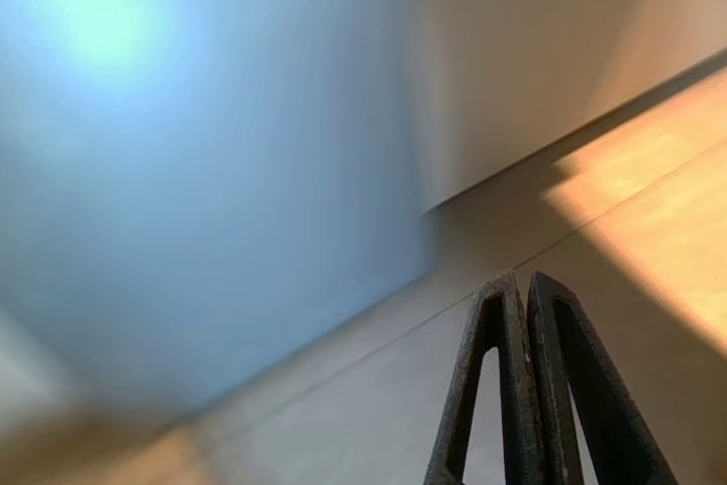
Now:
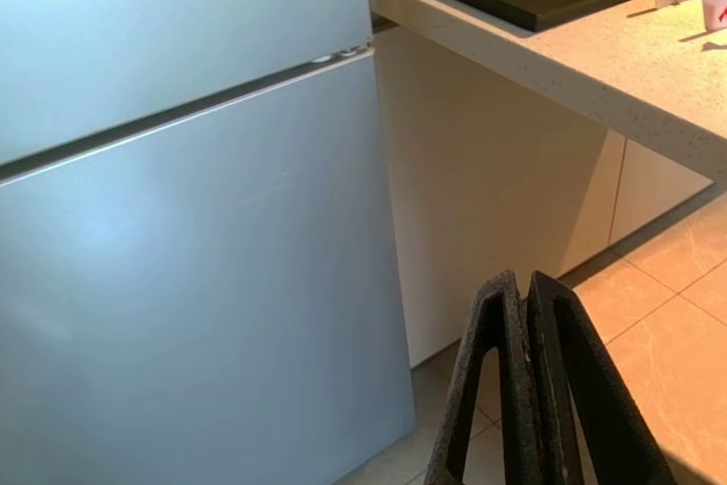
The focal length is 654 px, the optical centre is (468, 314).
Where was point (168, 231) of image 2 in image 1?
[177, 47]
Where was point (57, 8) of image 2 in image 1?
out of view
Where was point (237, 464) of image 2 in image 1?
[255, 297]
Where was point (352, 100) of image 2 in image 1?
out of view
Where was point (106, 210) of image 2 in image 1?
[109, 19]
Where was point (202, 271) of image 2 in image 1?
[215, 94]
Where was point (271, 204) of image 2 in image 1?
[289, 22]
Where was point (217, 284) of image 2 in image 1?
[232, 110]
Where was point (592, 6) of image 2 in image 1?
out of view
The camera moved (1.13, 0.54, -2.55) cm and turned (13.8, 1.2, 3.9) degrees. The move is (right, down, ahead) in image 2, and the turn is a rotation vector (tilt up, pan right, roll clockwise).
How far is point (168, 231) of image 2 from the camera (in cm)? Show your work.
Match in image 1: (177, 47)
Lens distortion: small
With the camera's turn undone = (177, 47) rotated by (-13.8, -1.2, -3.9) degrees = (167, 235)
Disparity in y = 235 - 231 = 4 px, too small to triangulate
Depth by eye ≈ 72.0 cm
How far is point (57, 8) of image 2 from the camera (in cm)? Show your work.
Match in image 1: out of view, so can't triangulate
Depth by eye ≈ 54.8 cm
